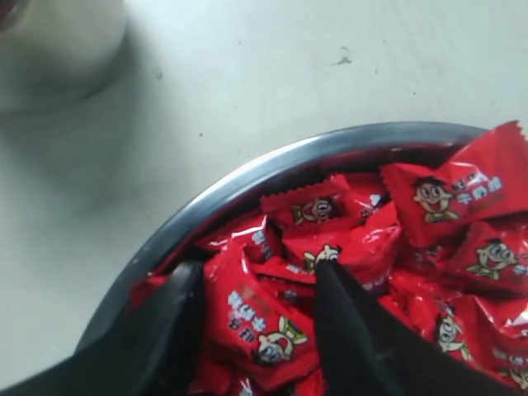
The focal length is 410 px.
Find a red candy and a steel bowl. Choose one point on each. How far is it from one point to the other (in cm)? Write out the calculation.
Red candy: at (266, 337), depth ≈ 11.8 cm
Steel bowl: at (356, 148), depth ≈ 13.6 cm
Difference in the image plane ≈ 6.4 cm
Depth difference = 13.6 - 11.8 = 1.8 cm
Total distance = √(difference in the image plane² + depth difference²) = √(6.4² + 1.8²) = 6.6 cm
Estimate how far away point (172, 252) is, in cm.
13.0
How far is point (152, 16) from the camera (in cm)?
17.0
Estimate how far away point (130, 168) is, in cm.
16.5
